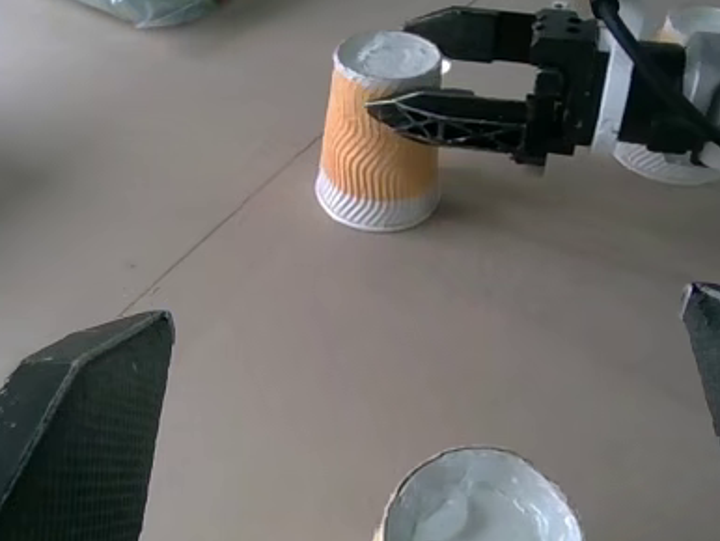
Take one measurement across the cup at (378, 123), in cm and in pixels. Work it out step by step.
Physical size ≈ 9.5 cm
Edges: (377, 230), (380, 32)
Size in pixels = √((380 - 377)² + (230 - 32)²) = 198 px
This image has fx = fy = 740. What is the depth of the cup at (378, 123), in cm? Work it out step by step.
Depth = focal length × physical size / size in pixels = 740 × 9.5 / 198 = 35.5 cm
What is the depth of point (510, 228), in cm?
37.9
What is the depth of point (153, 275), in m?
0.34
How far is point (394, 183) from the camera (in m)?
0.36
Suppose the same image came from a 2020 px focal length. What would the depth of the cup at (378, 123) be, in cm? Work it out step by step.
Depth = focal length × physical size / size in pixels = 2020 × 9.5 / 198 = 96.9 cm
